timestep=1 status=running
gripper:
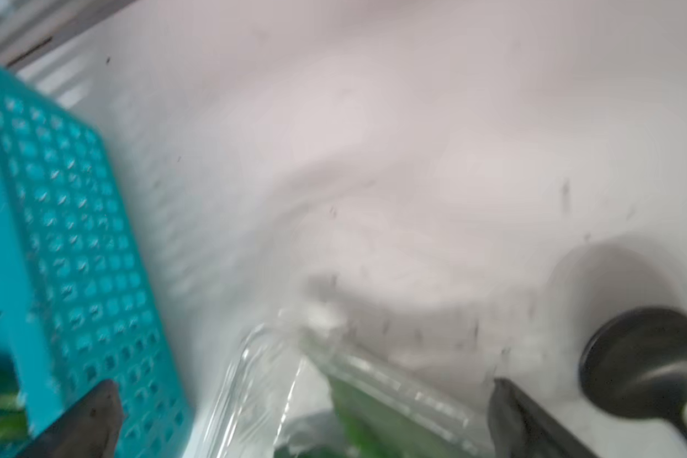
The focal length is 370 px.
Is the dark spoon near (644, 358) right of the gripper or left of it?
Right.
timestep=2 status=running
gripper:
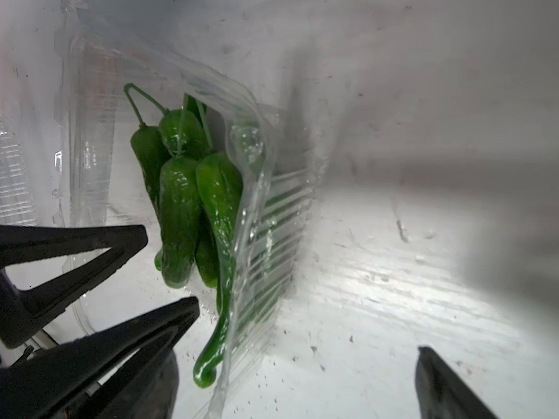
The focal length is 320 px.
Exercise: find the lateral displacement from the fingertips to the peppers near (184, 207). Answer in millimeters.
Left 52 mm.
